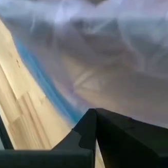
The spot at (x=16, y=108) lies at roughly 350 mm from the camera.
The segment joining the spot at (x=10, y=77) and the spot at (x=61, y=147) has a length of 361 mm.
The camera's distance to the spot at (x=10, y=77) comes out to 379 mm.
The spot at (x=19, y=134) sits 330 mm from the camera.
